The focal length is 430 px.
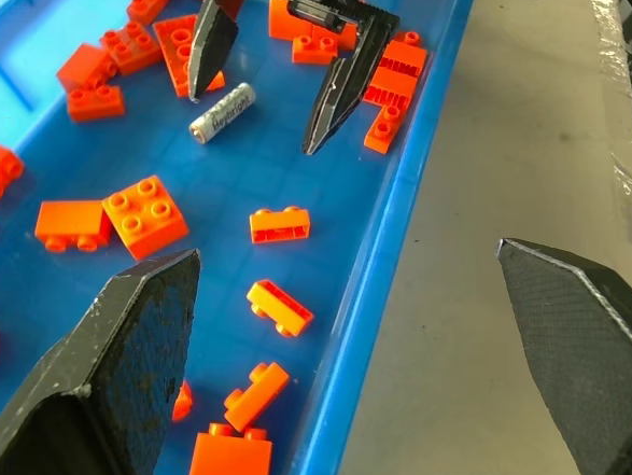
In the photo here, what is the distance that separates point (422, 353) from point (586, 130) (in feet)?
0.665

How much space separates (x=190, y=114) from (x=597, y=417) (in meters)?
0.249

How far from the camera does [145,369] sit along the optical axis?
68 millimetres

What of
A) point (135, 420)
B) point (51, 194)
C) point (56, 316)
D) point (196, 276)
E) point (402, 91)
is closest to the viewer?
point (135, 420)

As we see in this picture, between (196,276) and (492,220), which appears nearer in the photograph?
(196,276)

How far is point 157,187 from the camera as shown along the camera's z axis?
0.214m

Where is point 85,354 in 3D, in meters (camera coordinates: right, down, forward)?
(-0.032, 0.016, 0.058)

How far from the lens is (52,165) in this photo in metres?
0.234

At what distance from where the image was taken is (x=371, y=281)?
0.555 feet

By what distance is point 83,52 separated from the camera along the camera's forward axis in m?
0.255

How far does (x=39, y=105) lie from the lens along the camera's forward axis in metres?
0.243

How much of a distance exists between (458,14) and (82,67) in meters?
0.221

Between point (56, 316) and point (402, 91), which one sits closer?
point (56, 316)

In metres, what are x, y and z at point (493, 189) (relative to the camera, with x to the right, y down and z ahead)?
(0.107, -0.029, 0.257)

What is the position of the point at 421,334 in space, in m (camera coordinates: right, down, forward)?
(0.052, 0.048, 0.209)

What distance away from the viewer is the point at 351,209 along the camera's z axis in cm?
23.8

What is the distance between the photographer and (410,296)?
0.712ft

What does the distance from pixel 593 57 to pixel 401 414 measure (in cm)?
30.7

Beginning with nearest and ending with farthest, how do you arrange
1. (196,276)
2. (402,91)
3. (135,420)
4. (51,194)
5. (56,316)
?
(135,420)
(196,276)
(56,316)
(51,194)
(402,91)

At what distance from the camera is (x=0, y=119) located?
22.1cm

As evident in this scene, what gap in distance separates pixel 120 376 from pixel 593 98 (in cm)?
35.3

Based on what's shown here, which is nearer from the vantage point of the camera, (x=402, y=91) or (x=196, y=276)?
(x=196, y=276)

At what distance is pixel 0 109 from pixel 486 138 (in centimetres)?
28.0
